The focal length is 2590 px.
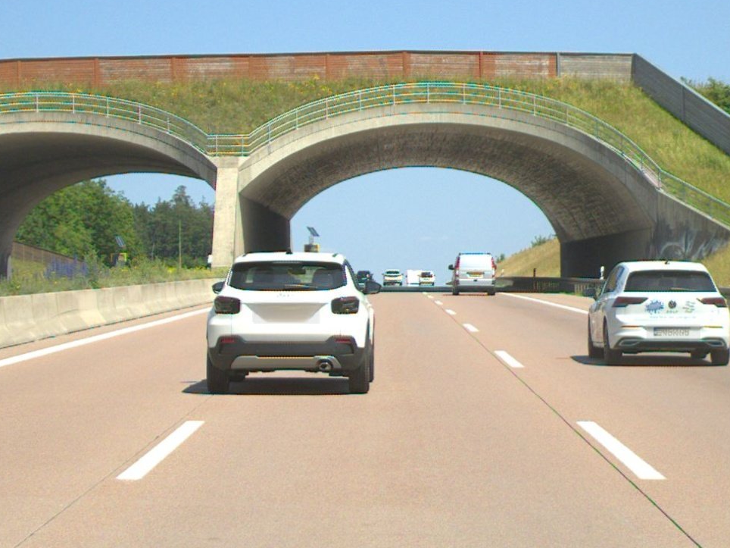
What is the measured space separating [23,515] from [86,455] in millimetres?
4313

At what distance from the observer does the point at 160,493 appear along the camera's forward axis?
52.5ft

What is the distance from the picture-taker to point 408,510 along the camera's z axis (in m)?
15.0

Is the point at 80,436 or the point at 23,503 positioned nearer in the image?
the point at 23,503

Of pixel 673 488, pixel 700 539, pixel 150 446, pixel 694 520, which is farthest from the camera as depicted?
pixel 150 446

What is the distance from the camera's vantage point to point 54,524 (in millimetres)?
14210

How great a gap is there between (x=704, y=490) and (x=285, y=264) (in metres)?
10.2

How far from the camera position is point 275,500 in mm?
15504

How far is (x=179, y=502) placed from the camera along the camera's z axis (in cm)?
1538

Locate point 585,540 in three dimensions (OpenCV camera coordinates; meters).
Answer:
(1.15, 1.38, 13.48)

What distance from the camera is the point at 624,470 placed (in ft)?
58.2

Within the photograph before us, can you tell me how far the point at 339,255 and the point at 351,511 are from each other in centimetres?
1119

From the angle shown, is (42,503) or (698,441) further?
(698,441)

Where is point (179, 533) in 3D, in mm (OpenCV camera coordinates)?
(-983, 1360, 13732)

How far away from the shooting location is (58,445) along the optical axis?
19.8 metres

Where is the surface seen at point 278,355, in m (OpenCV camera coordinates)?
(-0.86, 0.81, 25.74)

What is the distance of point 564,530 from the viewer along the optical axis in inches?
549

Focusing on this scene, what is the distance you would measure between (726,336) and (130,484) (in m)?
18.4

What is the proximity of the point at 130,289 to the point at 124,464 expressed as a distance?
4171cm

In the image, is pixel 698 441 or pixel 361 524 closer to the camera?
pixel 361 524

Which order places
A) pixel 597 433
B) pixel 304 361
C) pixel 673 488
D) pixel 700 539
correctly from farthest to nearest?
pixel 304 361 > pixel 597 433 > pixel 673 488 > pixel 700 539

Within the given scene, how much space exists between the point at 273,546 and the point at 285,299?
12601mm

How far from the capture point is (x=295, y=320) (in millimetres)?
25780
